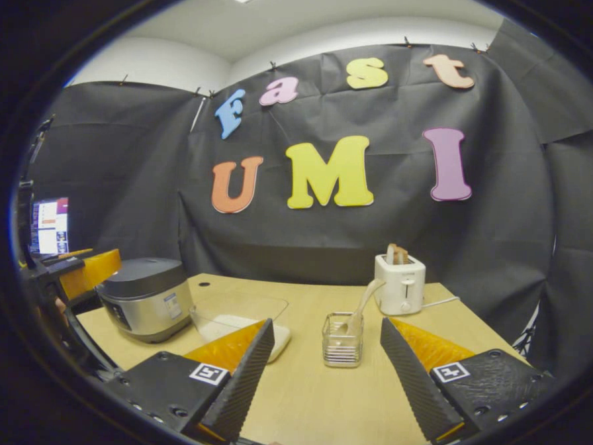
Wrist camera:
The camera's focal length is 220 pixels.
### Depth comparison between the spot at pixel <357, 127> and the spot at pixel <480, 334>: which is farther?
the spot at pixel <357, 127>

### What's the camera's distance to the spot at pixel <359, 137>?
77.5 cm

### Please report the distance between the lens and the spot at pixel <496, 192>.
54.9 cm

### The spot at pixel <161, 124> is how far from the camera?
106.3 cm

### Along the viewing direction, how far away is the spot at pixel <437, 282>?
70.2 cm

